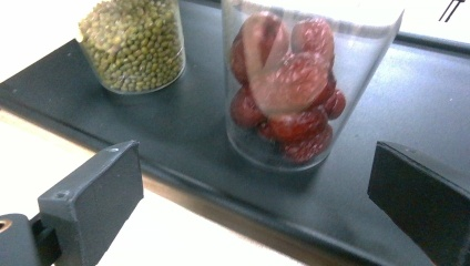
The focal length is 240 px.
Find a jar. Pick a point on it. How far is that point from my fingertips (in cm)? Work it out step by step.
Where the fingertips would meet: at (253, 146), depth ~ 11.2 cm
Jar: at (130, 39), depth ~ 13.3 cm
Ahead = object depth - fingertip depth = 13.3 - 11.2 = 2.1 cm
Right of the fingertips ~ -6.7 cm
Down from the fingertips ~ -5.9 cm
Distance = sqrt(ahead**2 + right**2 + down**2) = sqrt(2.1**2 + (-6.7)**2 + (-5.9)**2) = 9.2 cm
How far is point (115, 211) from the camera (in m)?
0.073
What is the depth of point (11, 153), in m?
0.143
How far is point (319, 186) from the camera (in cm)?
12.2
